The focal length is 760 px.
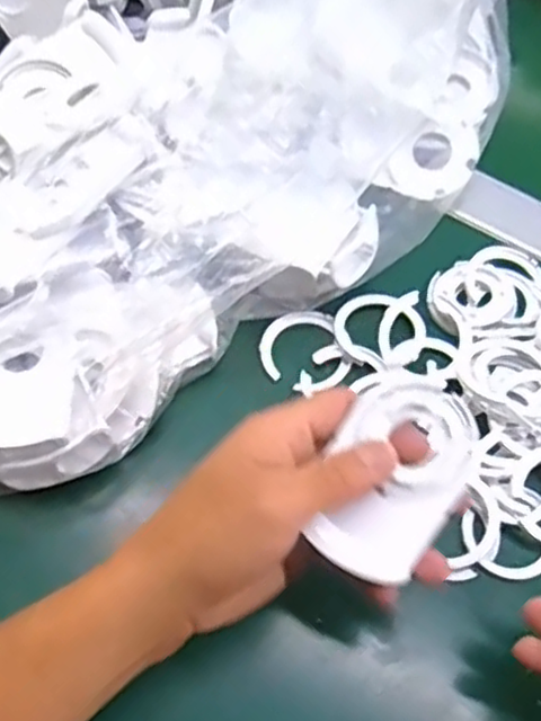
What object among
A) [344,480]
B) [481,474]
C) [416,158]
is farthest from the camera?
[416,158]

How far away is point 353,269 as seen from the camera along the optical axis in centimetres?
43.5

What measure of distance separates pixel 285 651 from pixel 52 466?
145 mm

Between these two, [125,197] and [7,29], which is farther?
[7,29]

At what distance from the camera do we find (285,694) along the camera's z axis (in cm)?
32.6

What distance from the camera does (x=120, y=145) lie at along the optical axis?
1.412ft

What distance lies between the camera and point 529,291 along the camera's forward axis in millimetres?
452

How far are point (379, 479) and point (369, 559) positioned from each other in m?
0.034

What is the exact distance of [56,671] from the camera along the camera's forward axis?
0.932 ft

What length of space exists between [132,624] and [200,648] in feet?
0.176

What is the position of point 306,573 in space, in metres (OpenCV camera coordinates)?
(0.017, 0.103, 0.350)

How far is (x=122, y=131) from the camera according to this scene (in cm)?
43.2

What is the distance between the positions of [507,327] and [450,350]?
0.121ft

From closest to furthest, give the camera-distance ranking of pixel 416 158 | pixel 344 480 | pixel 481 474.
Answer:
pixel 344 480, pixel 481 474, pixel 416 158

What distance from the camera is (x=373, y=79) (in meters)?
0.457

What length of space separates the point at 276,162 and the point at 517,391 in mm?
180

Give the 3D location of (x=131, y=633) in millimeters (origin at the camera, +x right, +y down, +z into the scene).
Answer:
(-57, 111, 291)

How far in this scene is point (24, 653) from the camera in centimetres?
28.5

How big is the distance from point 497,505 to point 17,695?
0.244m

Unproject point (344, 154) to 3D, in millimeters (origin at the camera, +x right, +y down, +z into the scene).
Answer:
(41, -107, 451)

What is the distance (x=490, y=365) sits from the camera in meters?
0.418

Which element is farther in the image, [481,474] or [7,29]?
[7,29]
